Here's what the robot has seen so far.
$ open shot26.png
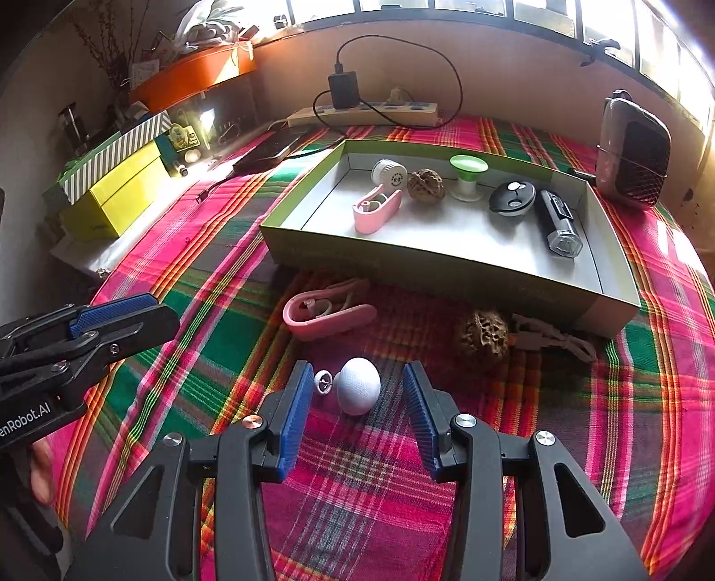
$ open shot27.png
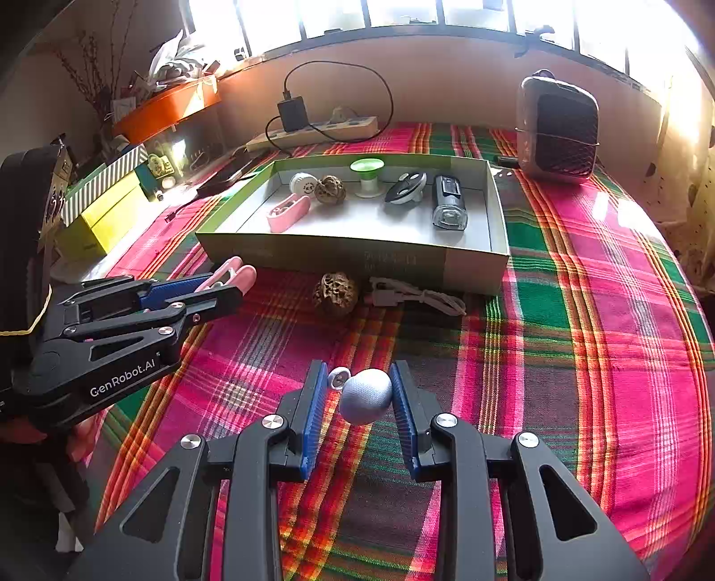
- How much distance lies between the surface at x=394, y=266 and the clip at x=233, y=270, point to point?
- Around 0.106 meters
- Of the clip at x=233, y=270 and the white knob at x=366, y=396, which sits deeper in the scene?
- The clip
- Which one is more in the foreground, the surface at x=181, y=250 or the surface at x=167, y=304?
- The surface at x=167, y=304
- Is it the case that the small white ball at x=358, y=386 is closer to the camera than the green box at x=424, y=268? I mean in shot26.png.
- Yes
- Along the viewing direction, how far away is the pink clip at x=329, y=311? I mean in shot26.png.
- Around 0.143 meters
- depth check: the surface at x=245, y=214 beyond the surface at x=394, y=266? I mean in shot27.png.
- Yes
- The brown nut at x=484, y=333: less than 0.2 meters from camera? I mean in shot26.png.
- Yes
